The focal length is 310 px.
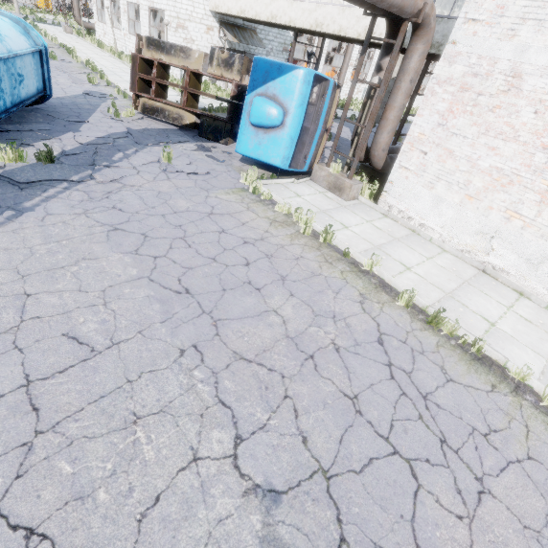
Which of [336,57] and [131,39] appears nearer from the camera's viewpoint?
[131,39]

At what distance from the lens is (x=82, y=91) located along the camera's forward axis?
46.8 ft

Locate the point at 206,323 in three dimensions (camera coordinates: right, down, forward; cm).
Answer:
(-106, 77, 484)

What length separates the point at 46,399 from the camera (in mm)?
3520

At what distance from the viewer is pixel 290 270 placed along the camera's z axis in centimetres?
638

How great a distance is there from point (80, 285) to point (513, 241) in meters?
9.37

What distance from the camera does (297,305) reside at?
5.60 metres

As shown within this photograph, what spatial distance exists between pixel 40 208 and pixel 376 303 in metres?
7.19

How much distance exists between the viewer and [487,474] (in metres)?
3.91

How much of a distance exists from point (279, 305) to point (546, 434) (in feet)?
14.2

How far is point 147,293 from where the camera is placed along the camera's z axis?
507 cm

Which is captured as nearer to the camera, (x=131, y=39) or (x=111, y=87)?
(x=111, y=87)

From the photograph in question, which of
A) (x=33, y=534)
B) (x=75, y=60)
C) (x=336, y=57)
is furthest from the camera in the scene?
(x=336, y=57)

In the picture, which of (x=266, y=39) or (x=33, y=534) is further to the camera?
(x=266, y=39)

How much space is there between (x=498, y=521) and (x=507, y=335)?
3681 millimetres

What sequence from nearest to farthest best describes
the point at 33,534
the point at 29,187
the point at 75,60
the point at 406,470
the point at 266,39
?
the point at 33,534
the point at 406,470
the point at 29,187
the point at 75,60
the point at 266,39

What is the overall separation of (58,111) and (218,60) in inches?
250

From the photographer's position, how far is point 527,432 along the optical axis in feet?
14.8

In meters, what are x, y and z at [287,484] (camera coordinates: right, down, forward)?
(0.15, 2.24, 3.37)

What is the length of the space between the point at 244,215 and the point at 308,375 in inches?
184

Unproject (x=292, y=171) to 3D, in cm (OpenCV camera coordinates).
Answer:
(69, -379, 1121)

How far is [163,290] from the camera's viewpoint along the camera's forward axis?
17.1ft

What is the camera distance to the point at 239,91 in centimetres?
1108
